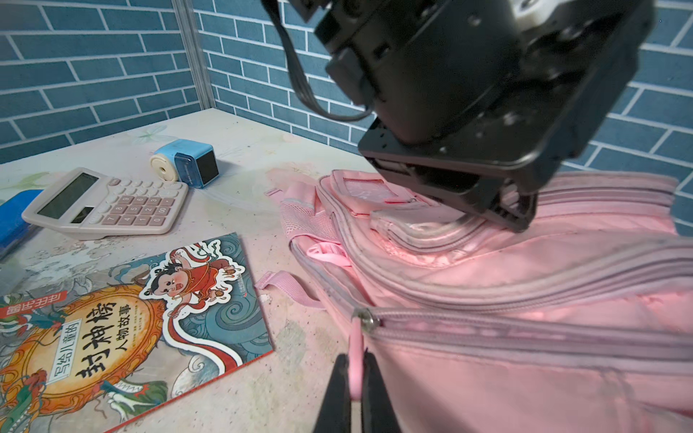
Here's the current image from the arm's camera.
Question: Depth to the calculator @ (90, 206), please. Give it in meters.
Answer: 0.339 meters from the camera.

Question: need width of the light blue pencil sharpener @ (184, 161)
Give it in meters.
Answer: Looks like 0.069 meters.

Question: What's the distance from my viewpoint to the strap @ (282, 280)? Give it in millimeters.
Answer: Roughly 304 millimeters from the viewpoint.

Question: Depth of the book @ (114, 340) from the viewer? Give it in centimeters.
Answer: The camera is 23.6 centimeters from the book @ (114, 340).

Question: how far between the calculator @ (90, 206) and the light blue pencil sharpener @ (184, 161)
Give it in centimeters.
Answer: Roughly 13.2 centimeters in a straight line.

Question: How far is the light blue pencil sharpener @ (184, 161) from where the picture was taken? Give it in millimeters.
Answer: The camera is 406 millimeters from the light blue pencil sharpener @ (184, 161).

